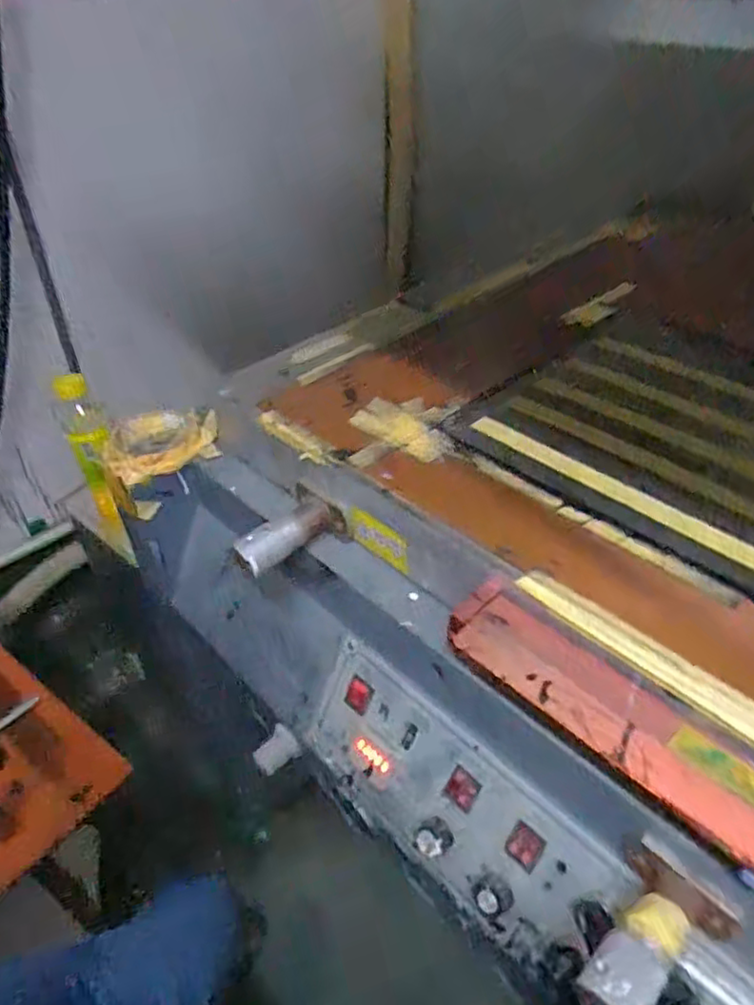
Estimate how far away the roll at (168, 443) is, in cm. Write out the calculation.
Edges: (104, 459), (217, 422)
Physical size ~ 12.6 cm
Size in pixels = sqrt((217 - 104)**2 + (459 - 422)**2) = 119 px
Focal length ~ 660 px
Depth = focal length * physical size / size in pixels = 660 * 12.6 / 119 = 69.9 cm
